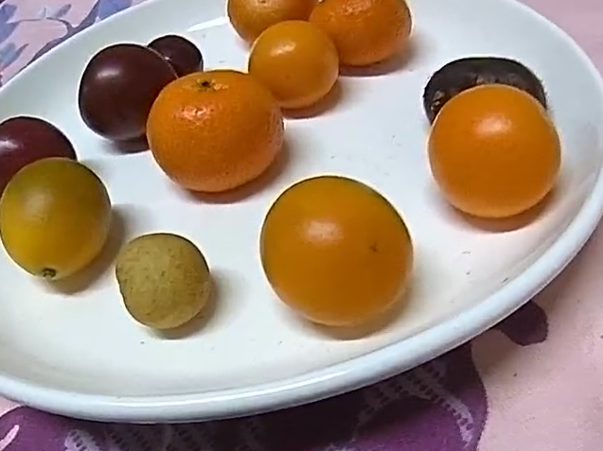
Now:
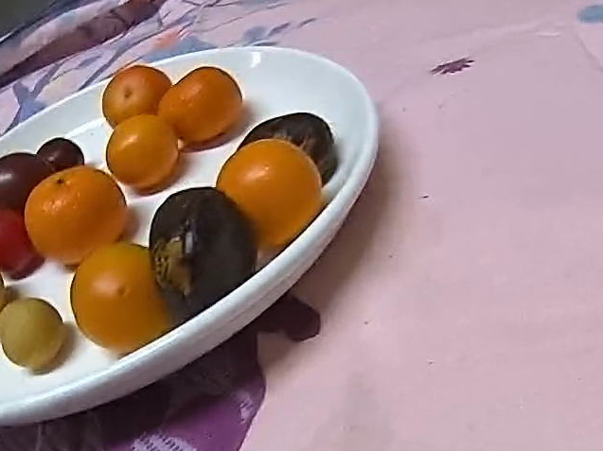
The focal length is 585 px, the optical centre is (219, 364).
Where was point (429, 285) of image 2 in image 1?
out of view
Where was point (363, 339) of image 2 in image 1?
[599, 358]
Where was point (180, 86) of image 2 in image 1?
out of view
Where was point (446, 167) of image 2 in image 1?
out of view
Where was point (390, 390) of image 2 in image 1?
out of view
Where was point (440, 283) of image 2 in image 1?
out of view
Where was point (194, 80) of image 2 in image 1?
out of view
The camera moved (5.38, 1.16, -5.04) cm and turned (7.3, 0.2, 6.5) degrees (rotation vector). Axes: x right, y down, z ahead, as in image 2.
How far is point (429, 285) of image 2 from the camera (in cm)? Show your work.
Match in image 1: out of view, so can't triangulate
Estimated depth ≈ 18.2 cm
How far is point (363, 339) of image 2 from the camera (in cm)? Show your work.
Match in image 1: (599, 358)
Lens distortion: too large to triangulate
Estimated depth ≈ 18.0 cm
